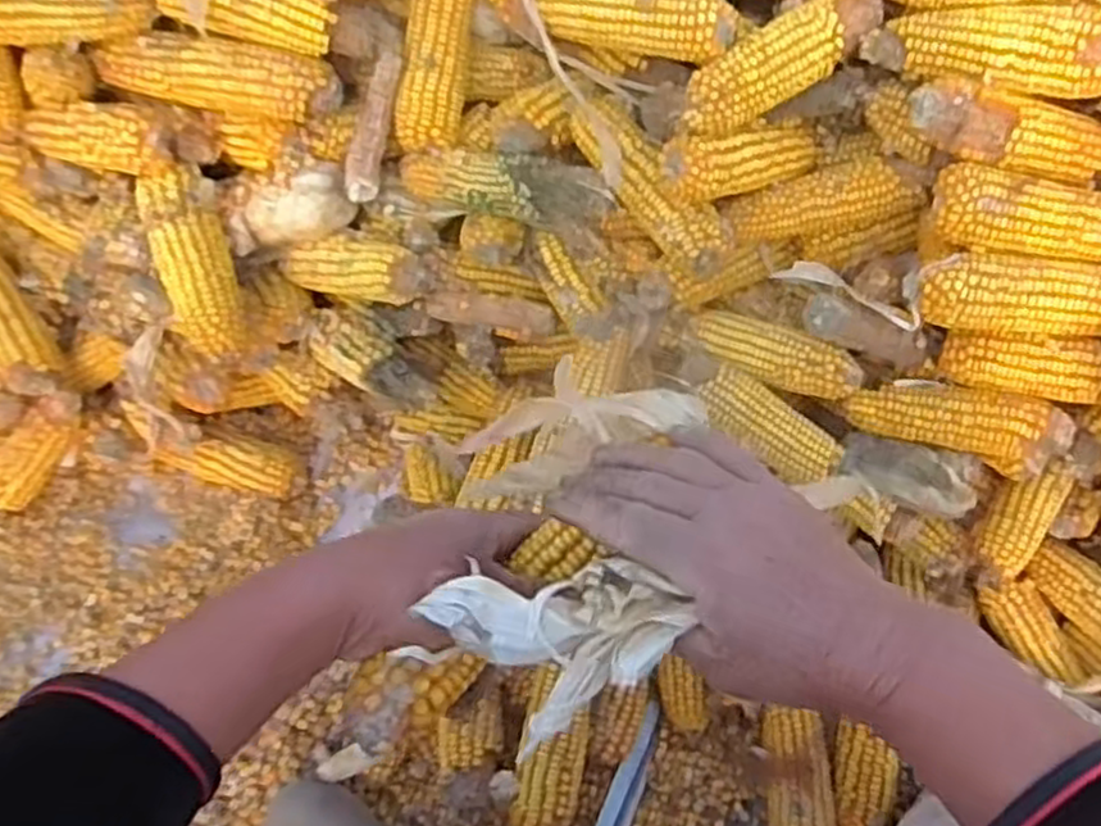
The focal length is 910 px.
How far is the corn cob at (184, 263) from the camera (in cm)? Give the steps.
Opposite edges: (167, 164), (218, 361)
True size ≈ 16.2 cm
Size in the image = √((218 - 167)² + (361 - 164)²) = 203 px
Depth = focal length · true size / size in the image = 910 · 16.2 / 203 = 72.6 cm
